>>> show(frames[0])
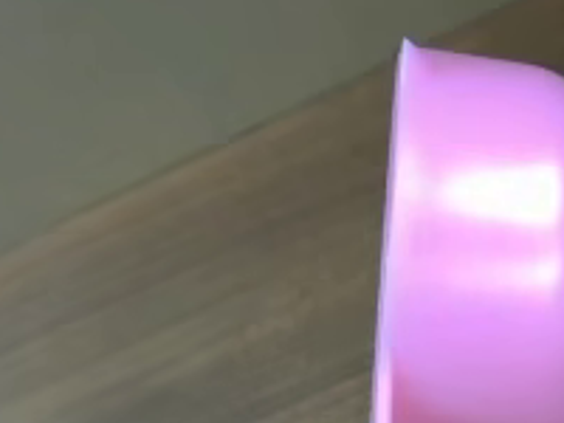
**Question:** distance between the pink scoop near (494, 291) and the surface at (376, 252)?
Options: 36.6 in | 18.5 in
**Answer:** 18.5 in

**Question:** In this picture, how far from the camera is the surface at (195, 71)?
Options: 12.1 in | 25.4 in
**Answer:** 25.4 in

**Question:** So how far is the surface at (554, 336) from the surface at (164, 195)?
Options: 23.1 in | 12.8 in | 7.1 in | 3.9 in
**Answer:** 23.1 in

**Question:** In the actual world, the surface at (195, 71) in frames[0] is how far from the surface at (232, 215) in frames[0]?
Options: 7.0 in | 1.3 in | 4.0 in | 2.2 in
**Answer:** 4.0 in

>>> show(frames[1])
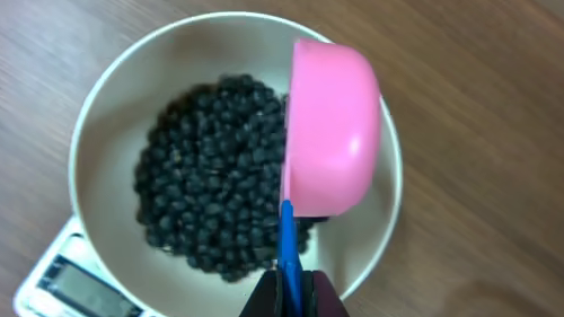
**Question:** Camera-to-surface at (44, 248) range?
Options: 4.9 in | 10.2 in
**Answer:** 10.2 in

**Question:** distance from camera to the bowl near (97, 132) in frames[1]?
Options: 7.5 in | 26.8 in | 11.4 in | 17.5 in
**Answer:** 7.5 in

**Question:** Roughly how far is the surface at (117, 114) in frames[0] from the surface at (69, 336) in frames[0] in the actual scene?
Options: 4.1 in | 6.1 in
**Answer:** 6.1 in

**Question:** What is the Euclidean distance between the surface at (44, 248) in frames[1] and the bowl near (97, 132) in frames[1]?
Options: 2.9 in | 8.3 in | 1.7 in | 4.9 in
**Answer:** 4.9 in

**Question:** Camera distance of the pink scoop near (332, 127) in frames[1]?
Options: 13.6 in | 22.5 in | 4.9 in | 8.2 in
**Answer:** 4.9 in

